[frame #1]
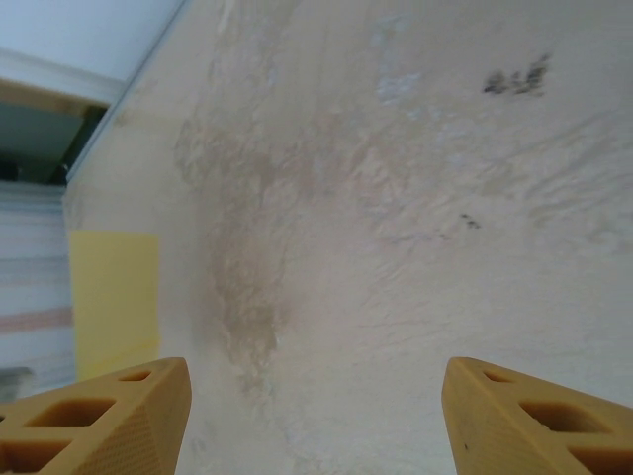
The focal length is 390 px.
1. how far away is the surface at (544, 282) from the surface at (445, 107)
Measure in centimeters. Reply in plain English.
Somewhere around 10.8 centimetres.
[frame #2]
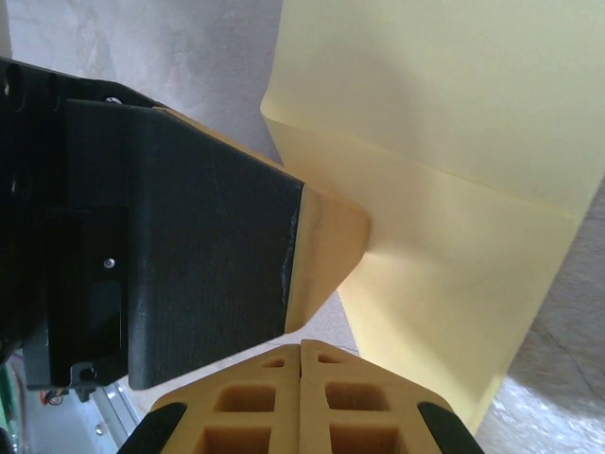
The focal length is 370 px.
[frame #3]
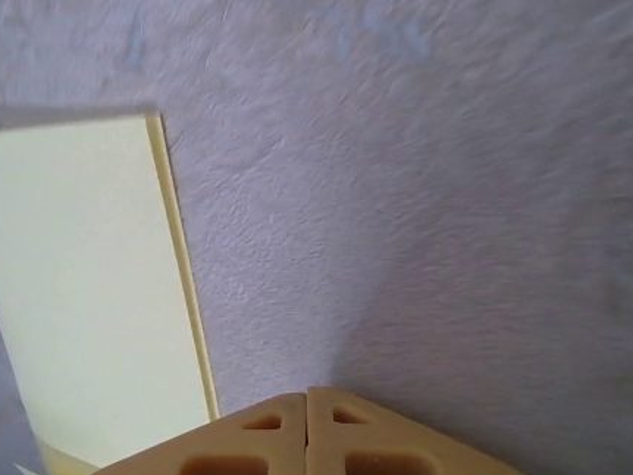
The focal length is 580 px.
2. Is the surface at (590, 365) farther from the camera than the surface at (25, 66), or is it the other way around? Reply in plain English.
The surface at (25, 66), I'd say.
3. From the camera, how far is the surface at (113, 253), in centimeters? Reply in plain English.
Depth: 12.9 centimetres.
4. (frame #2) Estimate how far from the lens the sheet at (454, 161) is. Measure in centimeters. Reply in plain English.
9.3 centimetres.
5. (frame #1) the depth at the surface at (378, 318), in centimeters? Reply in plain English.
Approximately 25.2 centimetres.
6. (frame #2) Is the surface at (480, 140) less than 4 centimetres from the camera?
No.
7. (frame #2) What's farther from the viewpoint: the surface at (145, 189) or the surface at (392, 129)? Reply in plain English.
That's the surface at (392, 129).
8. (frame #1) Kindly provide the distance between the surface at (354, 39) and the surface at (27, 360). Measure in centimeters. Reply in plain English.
The distance is about 76.1 centimetres.
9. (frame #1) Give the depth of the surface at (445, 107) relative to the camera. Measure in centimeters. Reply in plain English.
Depth: 22.1 centimetres.
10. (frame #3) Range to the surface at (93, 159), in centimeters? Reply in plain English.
The depth is 12.3 centimetres.
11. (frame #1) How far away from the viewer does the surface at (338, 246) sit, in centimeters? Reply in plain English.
Approximately 27.5 centimetres.
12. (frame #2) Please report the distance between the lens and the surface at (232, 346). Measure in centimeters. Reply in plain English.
Somewhere near 8.2 centimetres.
